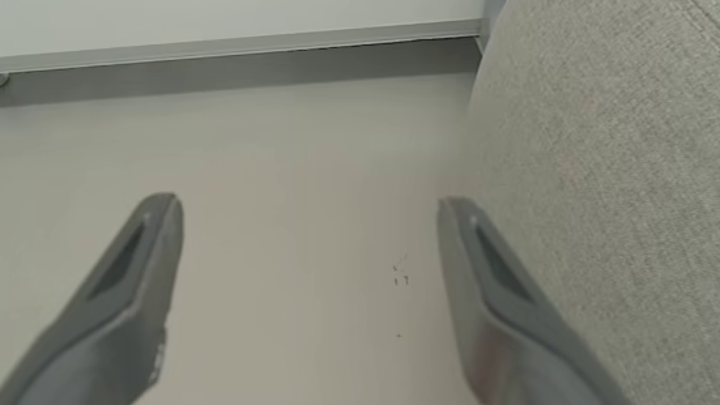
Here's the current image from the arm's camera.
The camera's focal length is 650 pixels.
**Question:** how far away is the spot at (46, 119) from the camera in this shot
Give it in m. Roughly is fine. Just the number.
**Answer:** 0.66

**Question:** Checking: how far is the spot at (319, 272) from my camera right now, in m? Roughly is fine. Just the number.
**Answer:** 0.54

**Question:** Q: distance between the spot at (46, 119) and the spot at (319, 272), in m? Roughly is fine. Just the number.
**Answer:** 0.36

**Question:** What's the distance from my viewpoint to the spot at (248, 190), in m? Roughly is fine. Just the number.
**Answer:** 0.60

